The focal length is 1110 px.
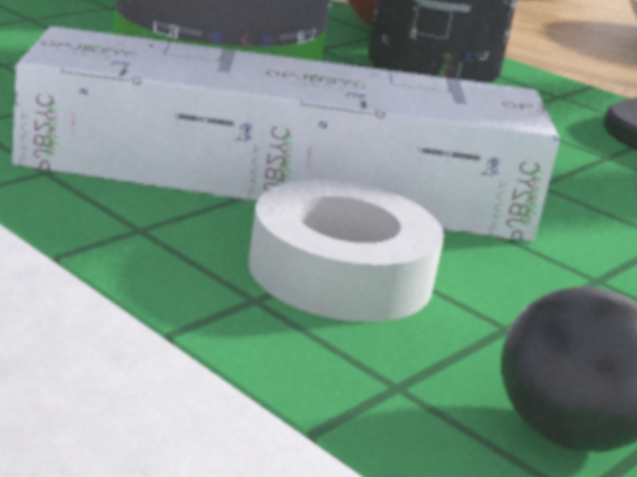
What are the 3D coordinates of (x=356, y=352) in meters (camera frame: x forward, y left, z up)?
(0.317, -0.010, -0.031)

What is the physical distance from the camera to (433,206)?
39.3 cm

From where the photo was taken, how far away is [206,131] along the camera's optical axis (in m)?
0.382

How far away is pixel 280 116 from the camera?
379 mm

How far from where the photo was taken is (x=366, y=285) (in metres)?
0.327

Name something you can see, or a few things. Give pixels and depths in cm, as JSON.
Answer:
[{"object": "box", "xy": [281, 127], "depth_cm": 38.1}, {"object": "ball", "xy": [587, 370], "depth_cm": 27.1}]

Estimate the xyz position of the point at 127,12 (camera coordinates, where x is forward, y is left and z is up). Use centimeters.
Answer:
(43.1, 7.5, 8.9)

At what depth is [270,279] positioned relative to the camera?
1.105 feet

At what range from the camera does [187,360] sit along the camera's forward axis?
168.6cm

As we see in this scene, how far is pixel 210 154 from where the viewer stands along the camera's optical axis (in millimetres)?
386

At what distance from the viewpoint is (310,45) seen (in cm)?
44.2
